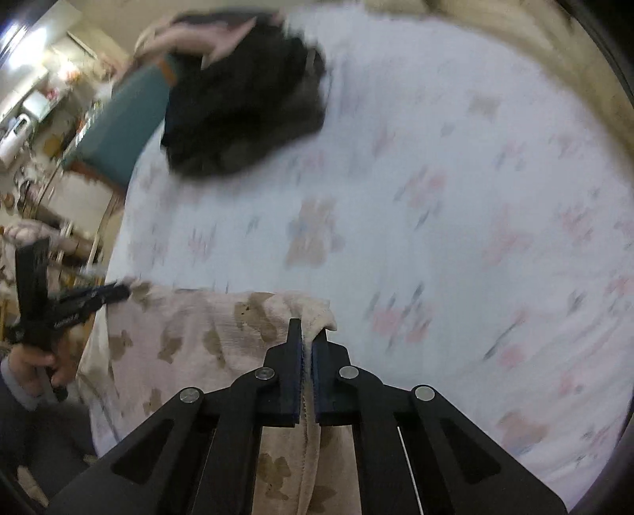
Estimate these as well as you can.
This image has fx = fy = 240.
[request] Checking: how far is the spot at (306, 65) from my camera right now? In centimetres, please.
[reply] 24 cm
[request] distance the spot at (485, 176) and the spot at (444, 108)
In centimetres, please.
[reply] 11 cm
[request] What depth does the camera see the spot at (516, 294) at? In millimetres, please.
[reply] 131 mm
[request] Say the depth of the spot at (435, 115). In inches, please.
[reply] 8 in
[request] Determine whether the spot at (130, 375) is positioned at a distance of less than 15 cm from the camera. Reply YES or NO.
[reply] NO
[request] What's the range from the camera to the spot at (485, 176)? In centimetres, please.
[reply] 17 cm
